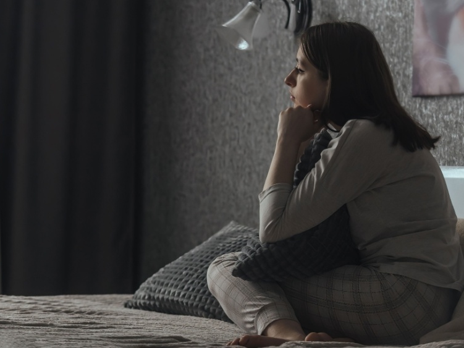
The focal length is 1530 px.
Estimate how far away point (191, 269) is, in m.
4.143
